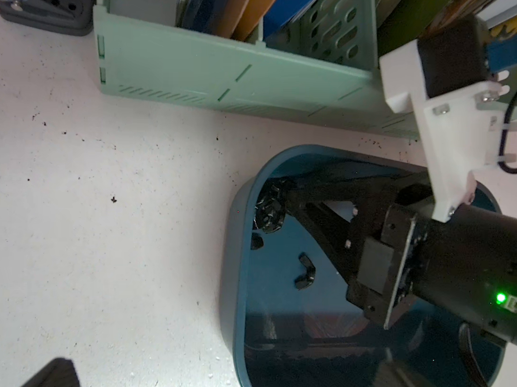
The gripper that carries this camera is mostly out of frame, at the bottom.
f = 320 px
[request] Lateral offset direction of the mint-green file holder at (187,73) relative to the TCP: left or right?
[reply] left
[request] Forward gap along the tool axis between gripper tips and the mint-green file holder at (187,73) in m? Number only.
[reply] 0.139
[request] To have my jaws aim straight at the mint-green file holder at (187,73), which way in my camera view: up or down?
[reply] up
